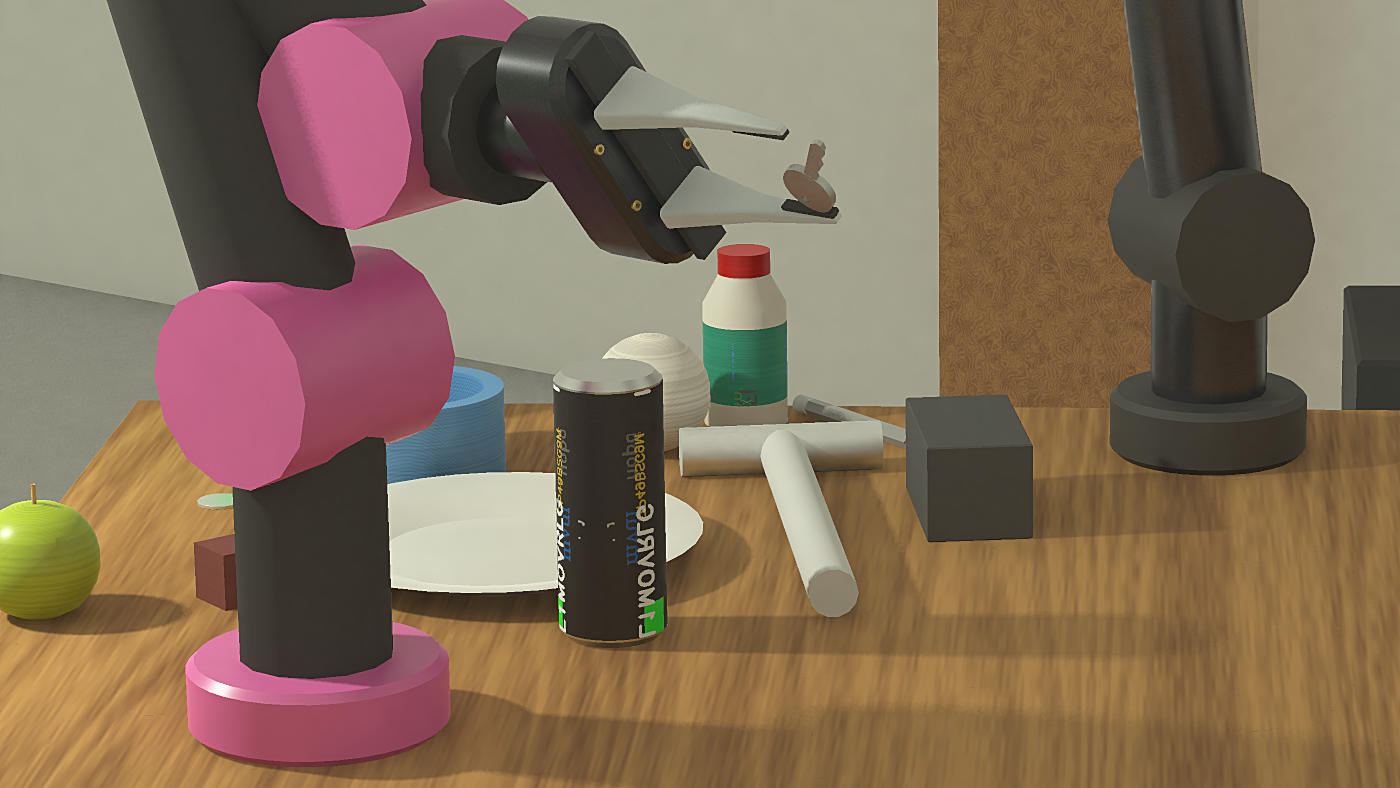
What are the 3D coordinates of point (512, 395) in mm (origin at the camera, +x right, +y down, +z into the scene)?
(-250, 2, 6277)

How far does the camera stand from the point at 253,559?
2144mm

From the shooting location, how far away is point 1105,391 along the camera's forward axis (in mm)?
5513

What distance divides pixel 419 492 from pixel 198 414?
0.399 m

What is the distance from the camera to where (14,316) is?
673.6 cm

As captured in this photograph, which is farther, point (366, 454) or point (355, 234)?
point (355, 234)

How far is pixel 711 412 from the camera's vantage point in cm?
267.3

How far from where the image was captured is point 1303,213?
100.27 inches

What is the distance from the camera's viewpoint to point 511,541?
2.455 m

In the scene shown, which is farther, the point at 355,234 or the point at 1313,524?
the point at 355,234

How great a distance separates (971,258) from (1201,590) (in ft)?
10.264

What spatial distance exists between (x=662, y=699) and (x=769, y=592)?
0.563 ft

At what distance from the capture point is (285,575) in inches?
84.13

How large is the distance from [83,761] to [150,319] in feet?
15.068

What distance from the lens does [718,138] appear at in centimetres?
611.7

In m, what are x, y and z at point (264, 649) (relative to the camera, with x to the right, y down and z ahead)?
(-0.199, 0.117, 2.152)

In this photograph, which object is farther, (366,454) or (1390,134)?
(1390,134)
